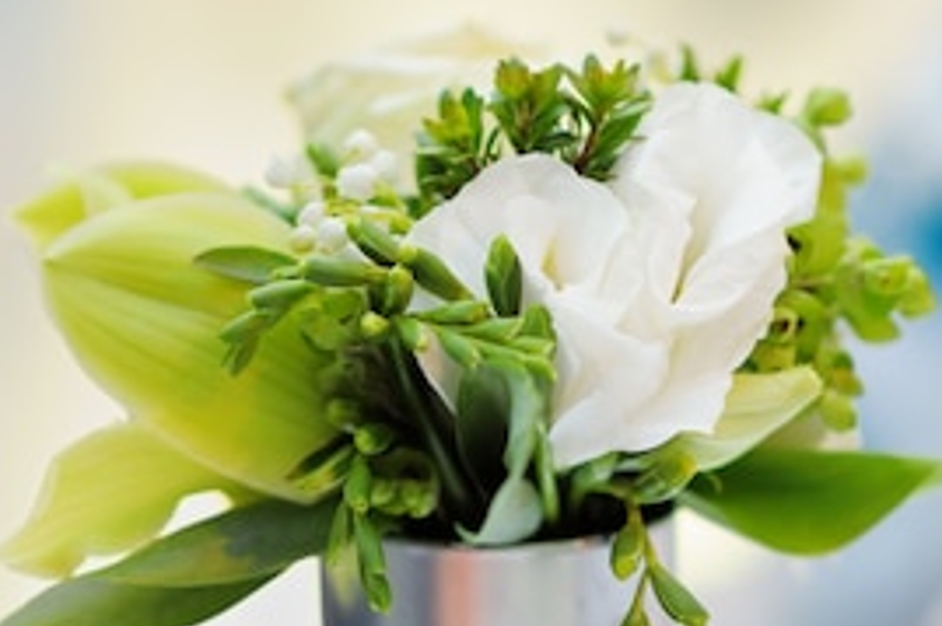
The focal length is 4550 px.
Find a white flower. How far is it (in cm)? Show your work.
Location: (646, 264)
Endpoints: (551, 445), (772, 113)
Span in the image = sqrt((772 - 551)**2 + (445 - 113)**2) = 399 px
Actual span ~ 6.4 cm
Depth = focal length * actual span / span in the image = 4550 * 6.4 / 399 = 73.0 cm
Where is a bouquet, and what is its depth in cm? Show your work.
Location: (471, 340)
Endpoints: (50, 466), (919, 271)
Span in the image = sqrt((919 - 50)**2 + (466 - 271)**2) = 891 px
Actual span ~ 14.5 cm
Depth = focal length * actual span / span in the image = 4550 * 14.5 / 891 = 74.0 cm
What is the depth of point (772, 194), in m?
0.73
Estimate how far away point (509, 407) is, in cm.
72.6
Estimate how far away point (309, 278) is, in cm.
71.6
